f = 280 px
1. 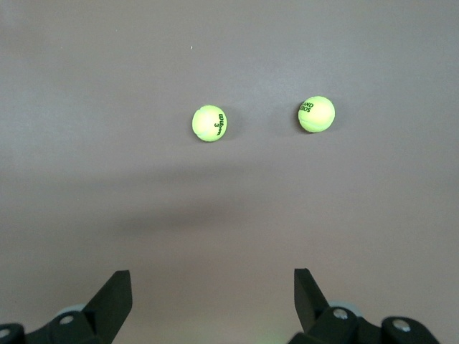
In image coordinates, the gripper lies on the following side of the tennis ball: left.
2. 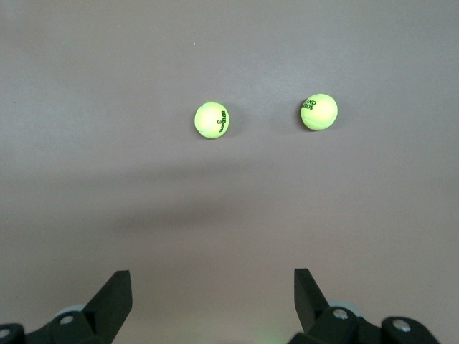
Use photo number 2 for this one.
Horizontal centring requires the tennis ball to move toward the left.
